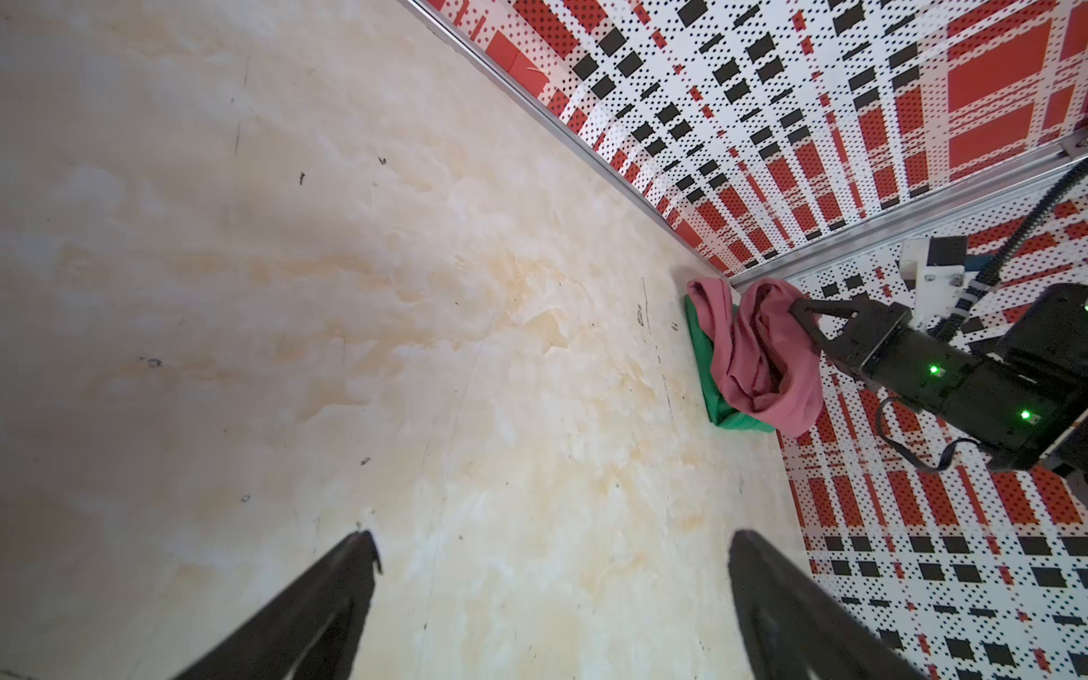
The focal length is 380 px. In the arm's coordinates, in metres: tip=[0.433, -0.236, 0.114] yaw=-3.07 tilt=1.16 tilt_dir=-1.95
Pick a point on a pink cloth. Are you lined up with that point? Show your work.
Pink cloth: pixel (765, 364)
Going straight down, the gripper lands at: (370, 561)
Error right in the image: about 0.380 m
Error up in the image: about 0.181 m
Image right, in the arm's axes = (cos(yaw), sin(yaw)) = (cos(-3.07), sin(-3.07)) = (-0.997, -0.072)
Image up, in the arm's axes = (-sin(yaw), cos(yaw)) = (0.072, -0.997)
Move = error right * image right + error up * image up = 0.380 * (-0.997, -0.072) + 0.181 * (0.072, -0.997) = (-0.366, -0.208) m
New position = tip + move = (0.433, -0.236) + (-0.366, -0.208) = (0.067, -0.444) m
Length of the move = sqrt((-0.366)^2 + (-0.208)^2) = 0.421 m
Lined up (within 0.02 m)? 0.421 >= 0.02, so no
